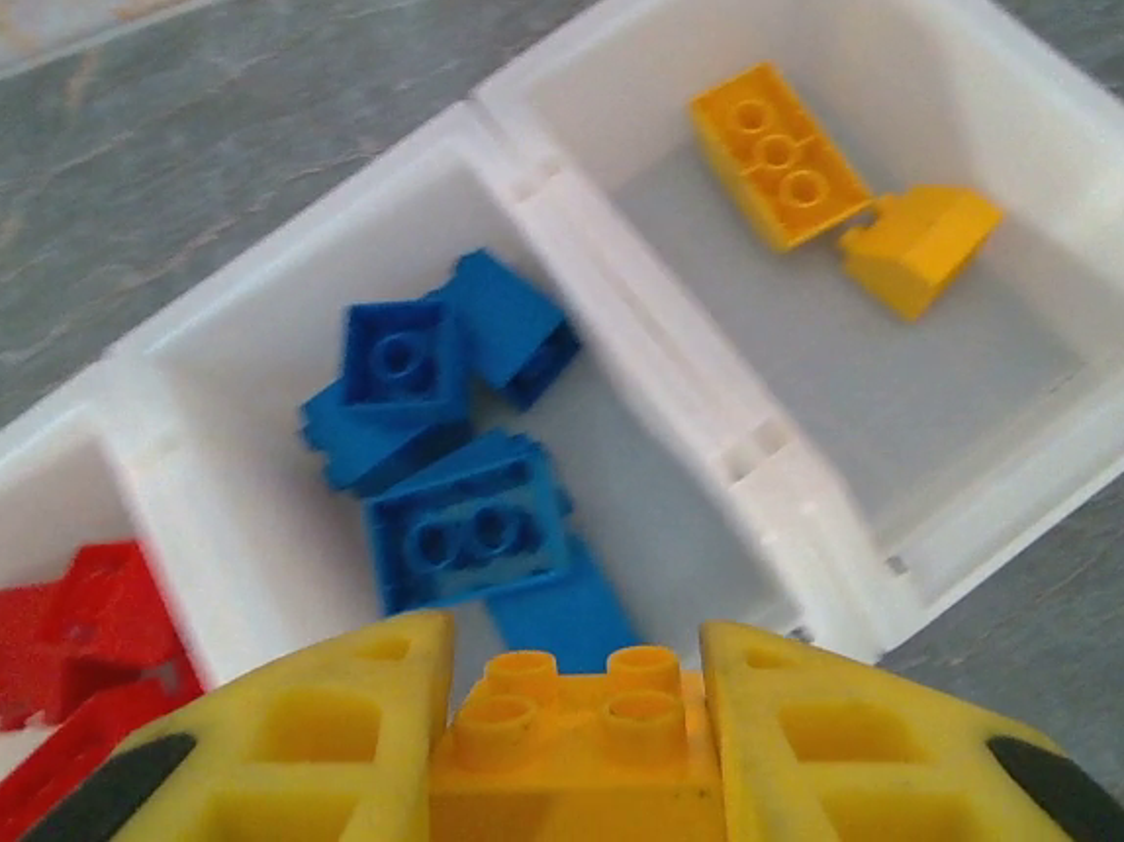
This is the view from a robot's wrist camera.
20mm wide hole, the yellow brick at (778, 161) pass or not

No.

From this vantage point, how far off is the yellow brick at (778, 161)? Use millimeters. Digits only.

255

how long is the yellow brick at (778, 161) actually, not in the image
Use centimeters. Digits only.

6.2

